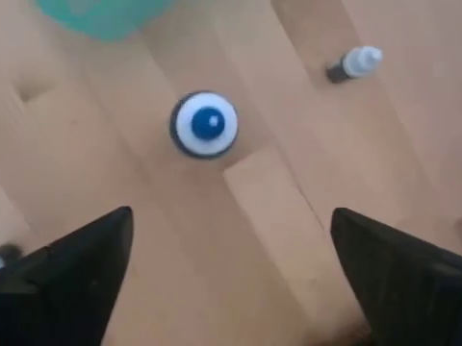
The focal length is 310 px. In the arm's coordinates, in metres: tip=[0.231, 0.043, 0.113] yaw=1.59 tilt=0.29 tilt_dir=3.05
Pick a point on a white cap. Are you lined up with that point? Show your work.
White cap: pixel (364, 58)
Spot straight below the gripper: (216, 182)
Error right in the image ≈ 0.097 m
Error up in the image ≈ 0.085 m
Image right, in the arm's axes = (cos(yaw), sin(yaw)) = (cos(1.59), sin(1.59)) = (-0.019, 1.000)
Image up, in the arm's axes = (-sin(yaw), cos(yaw)) = (-1.000, -0.019)
Move = error right * image right + error up * image up = 0.097 * (-0.019, 1.000) + 0.085 * (-1.000, -0.019) = (-0.087, 0.095) m
Goal = tip + move = (0.231, 0.043) + (-0.087, 0.095) = (0.144, 0.138) m
Length of the move = sqrt((-0.087)^2 + 0.095^2) = 0.129 m
Lined up (within 0.02 m)? 0.129 >= 0.02, so no
